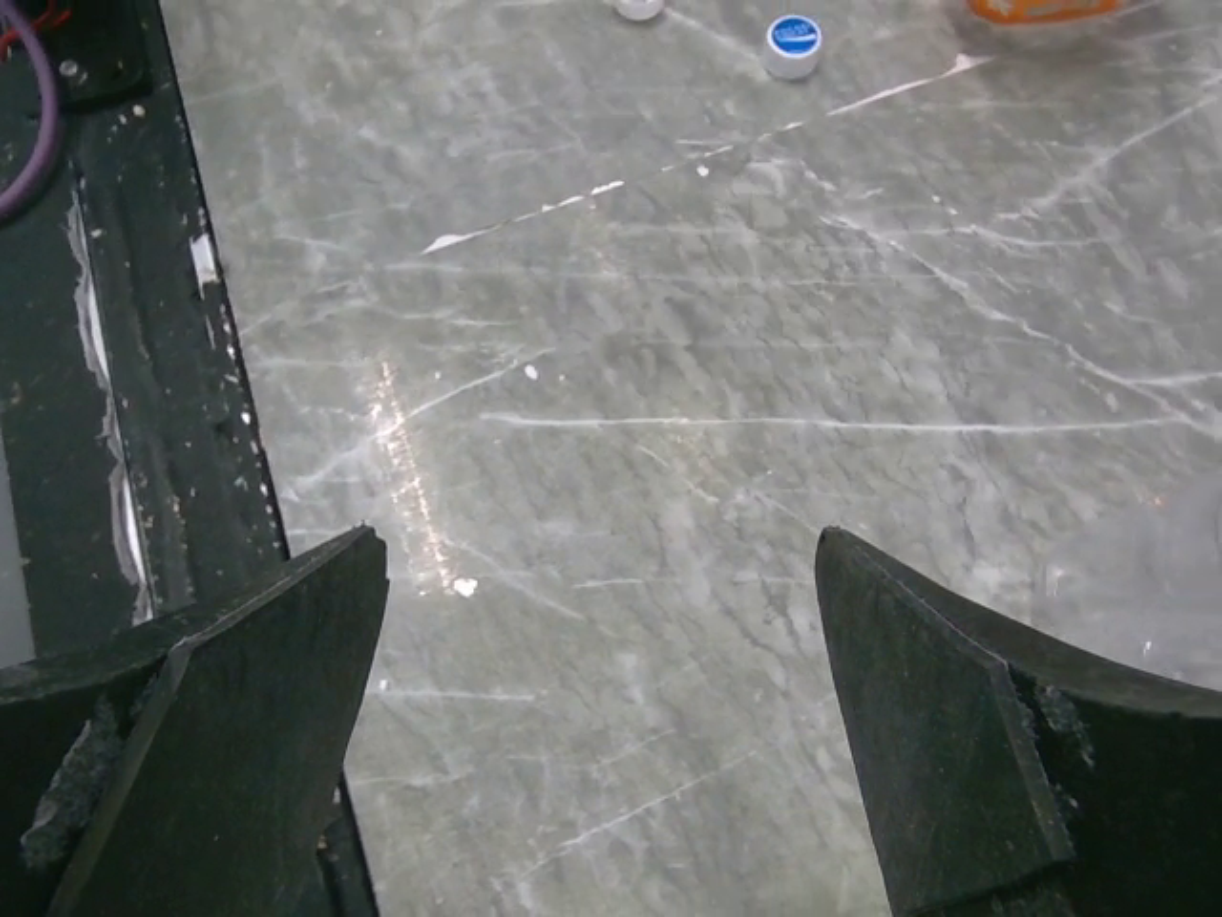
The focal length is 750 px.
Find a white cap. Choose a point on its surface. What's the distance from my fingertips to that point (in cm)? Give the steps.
Where the fingertips would meet: pixel (598, 548), depth ≈ 14.9 cm
White cap: pixel (795, 37), depth ≈ 39.9 cm
Ahead = object depth - fingertip depth = 39.9 - 14.9 = 25.0 cm
Right of the fingertips ≈ 9.7 cm
Down from the fingertips ≈ -24.3 cm
Straight-line distance = sqrt(ahead^2 + right^2 + down^2) = sqrt(25.0^2 + 9.7^2 + (-24.3)^2) = 36.2 cm
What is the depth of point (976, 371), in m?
0.358
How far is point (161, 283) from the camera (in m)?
0.385
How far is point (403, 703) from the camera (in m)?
0.325
